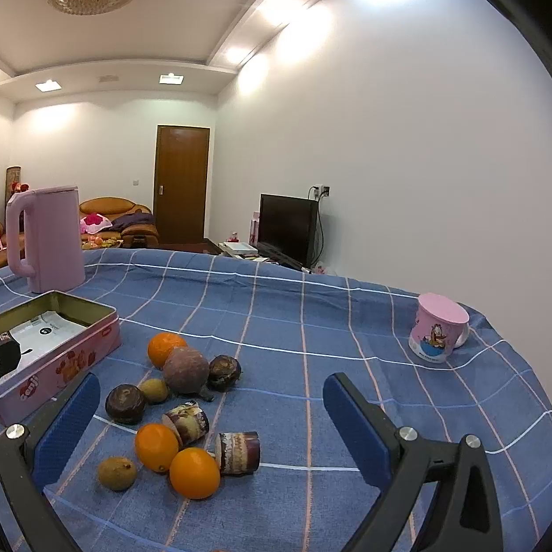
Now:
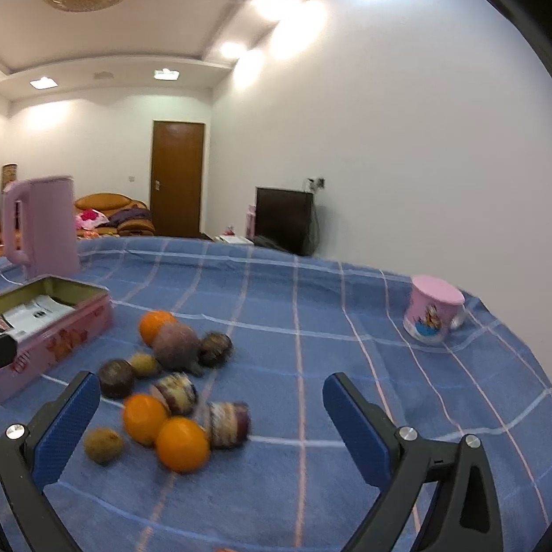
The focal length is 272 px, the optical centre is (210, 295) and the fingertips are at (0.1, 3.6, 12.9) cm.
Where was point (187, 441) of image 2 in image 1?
[198, 468]
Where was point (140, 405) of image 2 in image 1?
[152, 433]
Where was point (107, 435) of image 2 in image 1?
[120, 463]
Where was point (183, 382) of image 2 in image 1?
[194, 410]
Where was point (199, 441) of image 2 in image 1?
[210, 468]
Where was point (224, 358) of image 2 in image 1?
[232, 381]
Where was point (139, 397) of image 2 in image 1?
[151, 425]
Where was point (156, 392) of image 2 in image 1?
[167, 421]
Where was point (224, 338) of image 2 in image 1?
[233, 362]
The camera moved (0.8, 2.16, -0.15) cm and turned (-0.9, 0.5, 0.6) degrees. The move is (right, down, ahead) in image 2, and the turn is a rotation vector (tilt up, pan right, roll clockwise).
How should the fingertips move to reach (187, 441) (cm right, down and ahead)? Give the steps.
Same point in image 1: (198, 468)
Lens distortion: too large to triangulate
Depth ≈ 15.6 cm
Right of the camera ≈ -1.5 cm
Down from the camera ≈ 9.4 cm
Offset = (right, down, depth) − fingertips = (-1.5, 9.4, 15.6) − (0.1, 3.6, 12.9) = (-1.6, 5.8, 2.7) cm
Between the fingers? no
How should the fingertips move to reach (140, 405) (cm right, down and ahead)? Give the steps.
Same point in image 1: (152, 433)
Lens distortion: too large to triangulate
Depth ≈ 18.2 cm
Right of the camera ≈ -5.1 cm
Down from the camera ≈ 8.0 cm
Offset = (right, down, depth) − fingertips = (-5.1, 8.0, 18.2) − (0.1, 3.6, 12.9) = (-5.2, 4.4, 5.3) cm
Between the fingers? no
